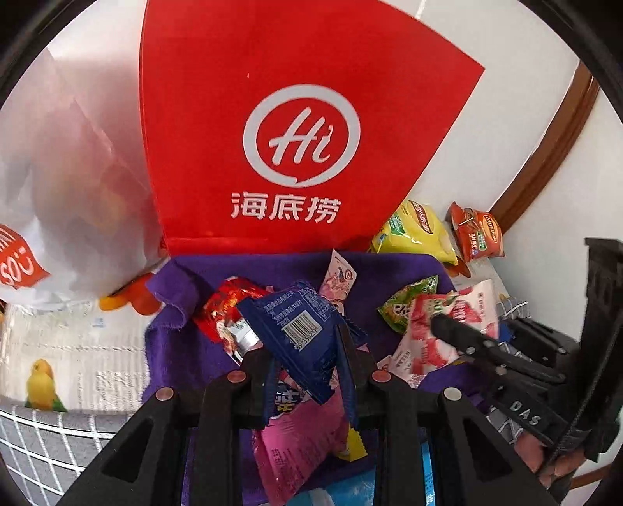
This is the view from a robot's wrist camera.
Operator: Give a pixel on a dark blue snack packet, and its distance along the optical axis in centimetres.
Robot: (300,331), 10 cm
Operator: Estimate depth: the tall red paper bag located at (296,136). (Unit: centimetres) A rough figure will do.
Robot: 15 cm
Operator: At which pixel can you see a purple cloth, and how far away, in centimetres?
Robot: (374,273), 28 cm
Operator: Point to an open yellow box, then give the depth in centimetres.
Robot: Not found
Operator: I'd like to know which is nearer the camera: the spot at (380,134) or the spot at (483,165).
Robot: The spot at (380,134)
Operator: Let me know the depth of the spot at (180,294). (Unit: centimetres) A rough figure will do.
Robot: 18 cm
